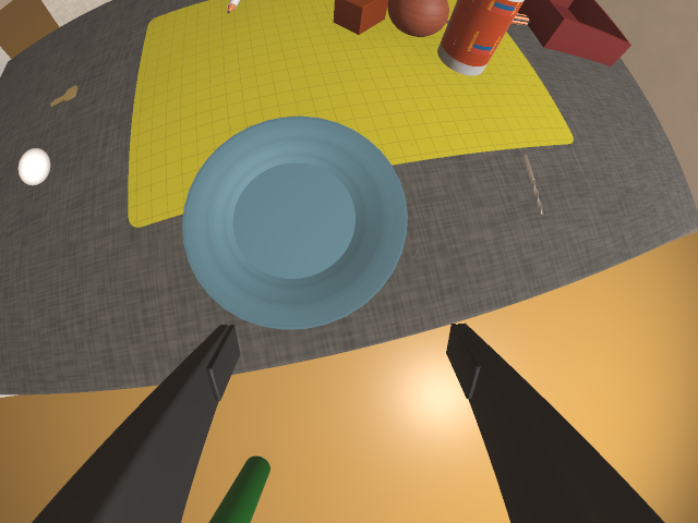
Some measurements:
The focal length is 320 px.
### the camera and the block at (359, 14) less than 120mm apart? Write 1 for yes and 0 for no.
0

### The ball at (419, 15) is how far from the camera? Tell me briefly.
About 251mm from the camera.

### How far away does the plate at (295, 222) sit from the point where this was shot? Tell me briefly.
About 236mm from the camera.

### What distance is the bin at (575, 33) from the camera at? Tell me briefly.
I'd estimate 288mm.

